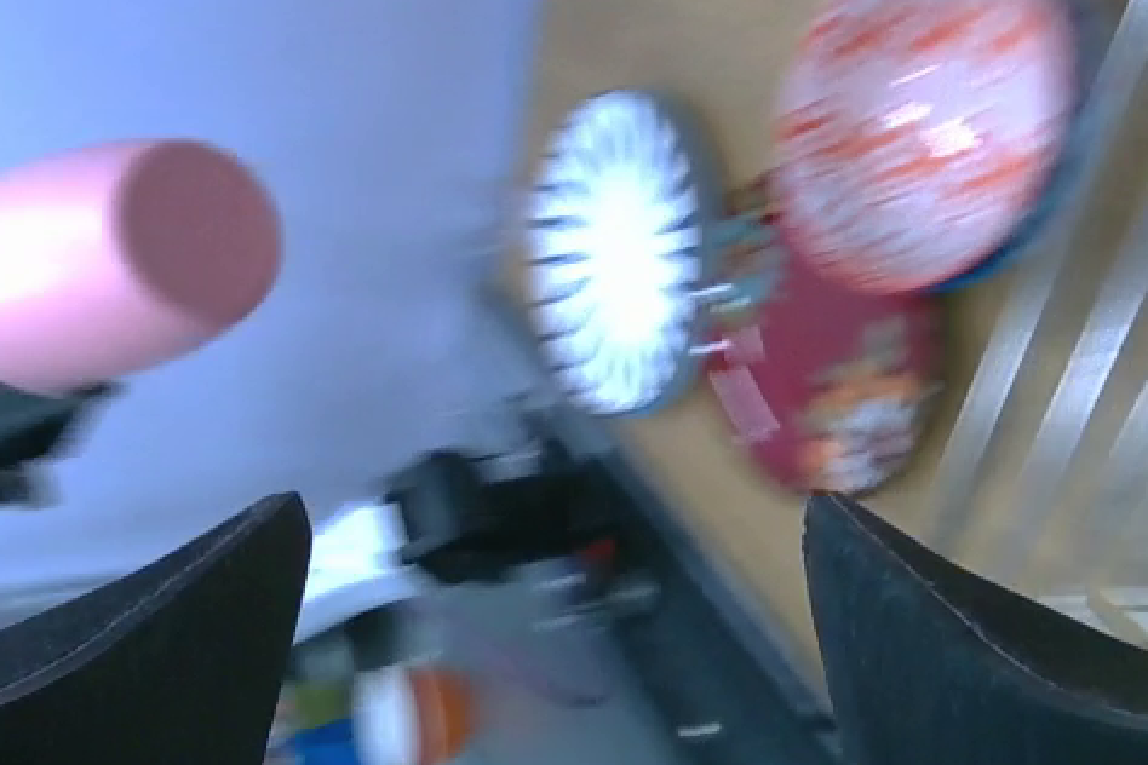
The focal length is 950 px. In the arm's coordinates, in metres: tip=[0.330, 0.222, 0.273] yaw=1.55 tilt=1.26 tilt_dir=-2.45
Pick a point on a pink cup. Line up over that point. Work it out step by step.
Pink cup: pixel (88, 265)
Where the gripper would land: right of the image
Offset right in the image ≈ -0.158 m
Offset up in the image ≈ 0.047 m
Image right, in the arm's axes = (cos(yaw), sin(yaw)) = (cos(1.55), sin(1.55)) = (0.021, 1.000)
Image up, in the arm's axes = (-sin(yaw), cos(yaw)) = (-1.000, 0.021)
Move = offset right * image right + offset up * image up = -0.158 * (0.021, 1.000) + 0.047 * (-1.000, 0.021) = (-0.050, -0.157) m
New position = tip + move = (0.330, 0.222) + (-0.050, -0.157) = (0.280, 0.065) m
Distance to move = sqrt((-0.050)^2 + (-0.157)^2) = 0.165 m
Already lined up (within 0.02 m)? 0.165 >= 0.02, so no
